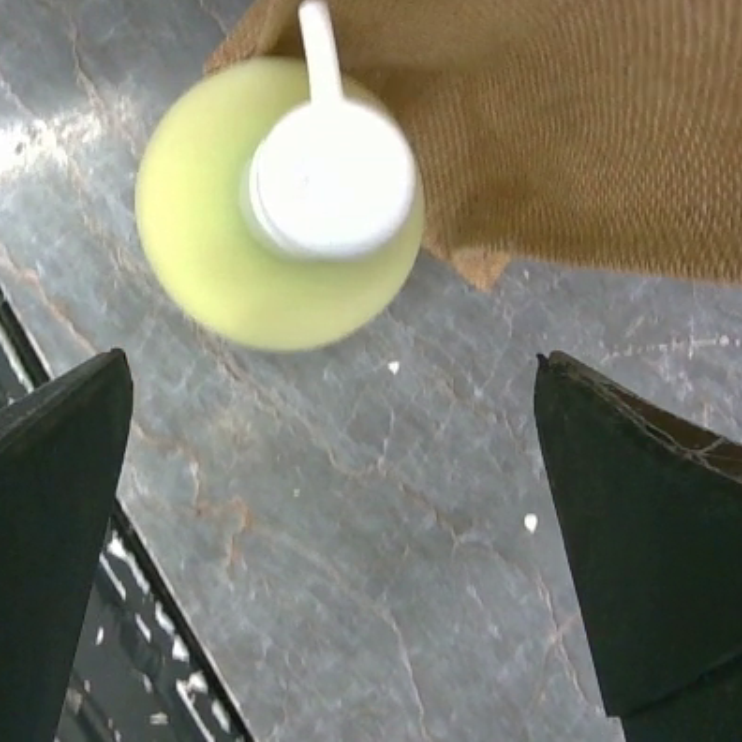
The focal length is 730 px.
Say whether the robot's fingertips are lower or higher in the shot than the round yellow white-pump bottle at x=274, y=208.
lower
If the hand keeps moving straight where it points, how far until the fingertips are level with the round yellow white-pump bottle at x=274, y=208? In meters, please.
0.016 meters
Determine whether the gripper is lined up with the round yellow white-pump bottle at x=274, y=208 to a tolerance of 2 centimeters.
no
